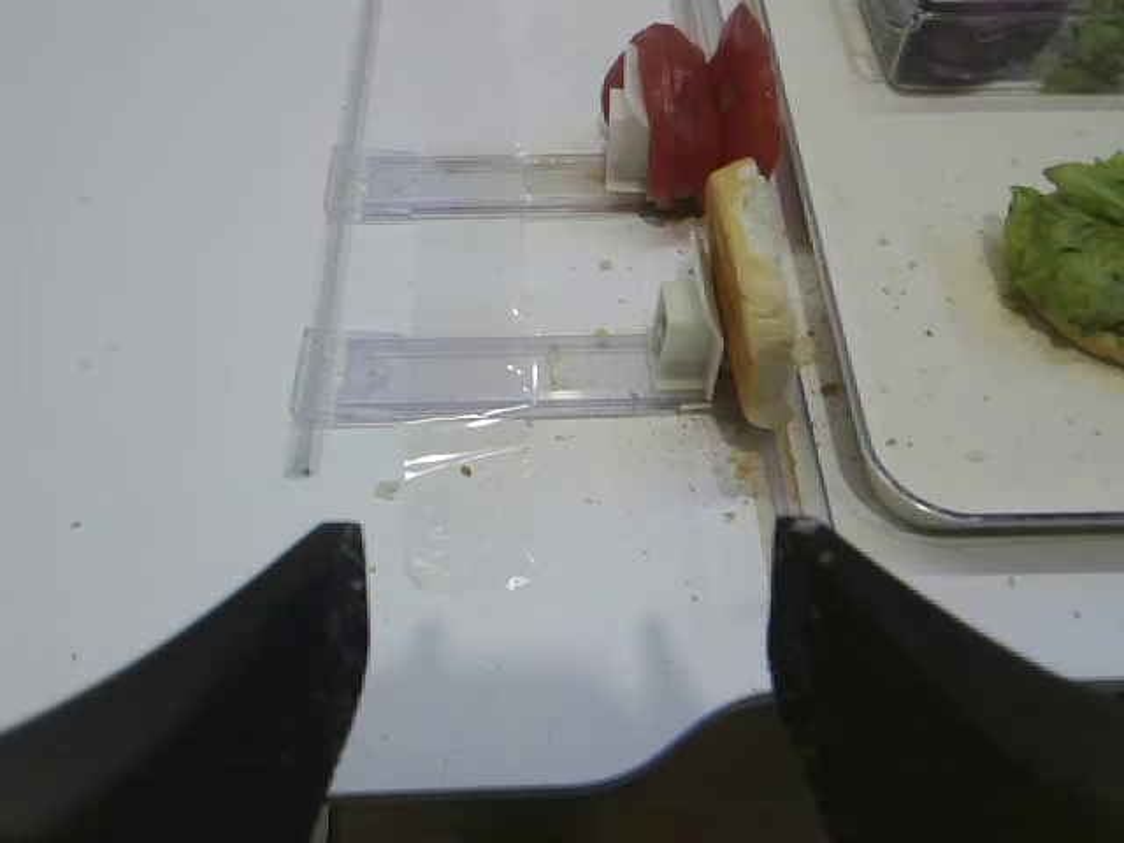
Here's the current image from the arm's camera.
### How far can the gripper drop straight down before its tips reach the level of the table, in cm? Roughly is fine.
16

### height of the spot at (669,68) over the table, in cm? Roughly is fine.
6

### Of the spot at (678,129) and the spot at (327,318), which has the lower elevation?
spot at (327,318)

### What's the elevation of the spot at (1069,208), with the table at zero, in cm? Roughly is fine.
3

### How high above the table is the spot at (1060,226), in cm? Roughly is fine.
3

